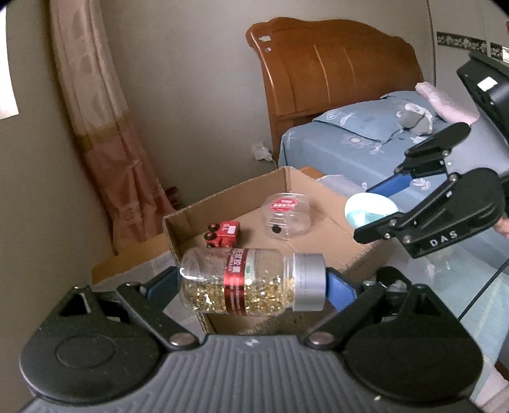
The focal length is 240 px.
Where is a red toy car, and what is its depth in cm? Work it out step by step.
Location: (222, 233)
Edge pixels: (204, 234), (238, 234)
Apparent size = 238 - 204 = 34 px
Physical size ≈ 5.1 cm
Depth = focal length · physical size / apparent size = 240 · 5.1 / 34 = 36.0 cm
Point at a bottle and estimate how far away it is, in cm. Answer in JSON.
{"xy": [251, 280], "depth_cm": 12.4}
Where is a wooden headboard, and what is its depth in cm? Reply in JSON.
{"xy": [334, 66], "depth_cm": 114.4}
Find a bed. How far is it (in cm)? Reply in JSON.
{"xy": [346, 149], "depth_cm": 89.2}
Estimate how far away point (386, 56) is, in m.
1.281
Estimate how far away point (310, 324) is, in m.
0.250
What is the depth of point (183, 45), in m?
0.903
